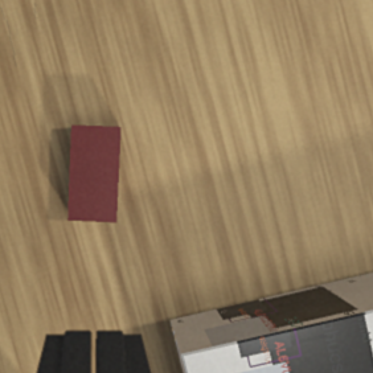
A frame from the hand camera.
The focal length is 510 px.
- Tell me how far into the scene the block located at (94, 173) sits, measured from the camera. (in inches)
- Roughly 8.6 in
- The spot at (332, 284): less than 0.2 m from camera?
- No
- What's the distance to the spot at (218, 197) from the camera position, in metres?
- Roughly 0.243 m
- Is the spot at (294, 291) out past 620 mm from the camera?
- No
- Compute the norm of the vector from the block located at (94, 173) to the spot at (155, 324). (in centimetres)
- Roughly 8.0 cm
